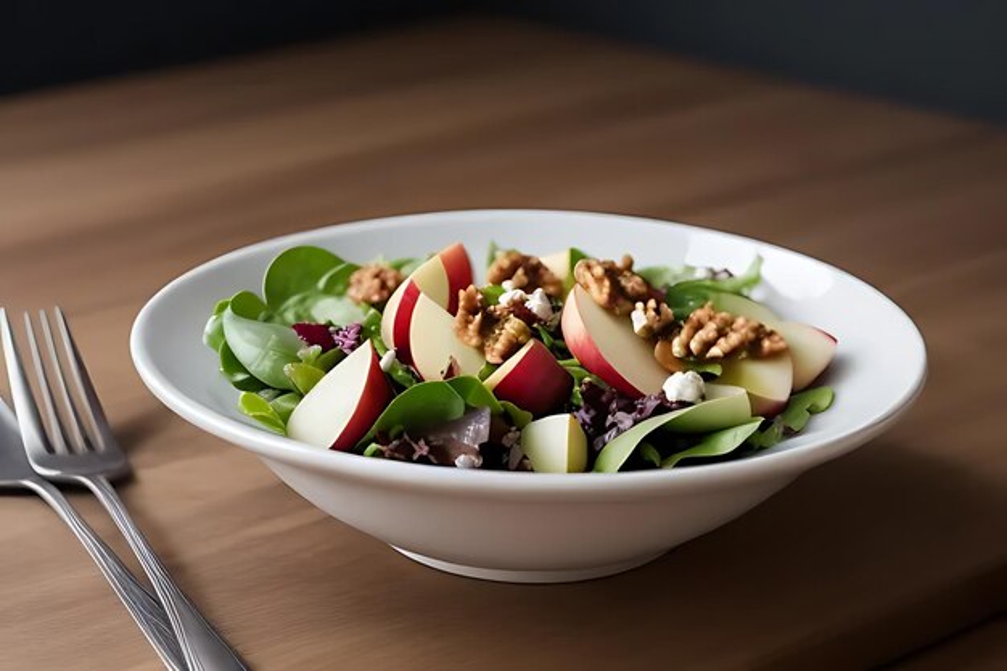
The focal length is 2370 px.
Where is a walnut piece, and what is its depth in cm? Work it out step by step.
Location: (724, 337)
Opposite edges: (655, 351), (785, 341)
Size in pixels = √((785 − 655)² + (351 − 341)²) = 130 px
Real size ≈ 3.9 cm
Depth = focal length × real size / size in pixels = 2370 × 3.9 / 130 = 71.1 cm
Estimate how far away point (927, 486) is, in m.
0.765
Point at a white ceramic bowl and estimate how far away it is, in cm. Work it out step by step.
Location: (542, 501)
Opposite edges: (169, 404), (916, 391)
Size in pixels = √((916 − 169)² + (404 − 391)²) = 747 px
Real size ≈ 21.1 cm
Depth = focal length × real size / size in pixels = 2370 × 21.1 / 747 = 66.9 cm
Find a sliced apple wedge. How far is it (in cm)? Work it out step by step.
Location: (792, 332)
Opposite edges: (721, 293), (827, 366)
Size in pixels = √((827 − 721)² + (366 − 293)²) = 129 px
Real size ≈ 4.0 cm
Depth = focal length × real size / size in pixels = 2370 × 4.0 / 129 = 73.5 cm
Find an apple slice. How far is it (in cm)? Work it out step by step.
Location: (427, 284)
Opposite edges: (385, 343), (464, 246)
Size in pixels = √((464 − 385)² + (343 − 246)²) = 125 px
Real size ≈ 4.0 cm
Depth = focal length × real size / size in pixels = 2370 × 4.0 / 125 = 75.8 cm
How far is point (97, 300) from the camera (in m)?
0.947
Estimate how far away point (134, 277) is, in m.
0.976
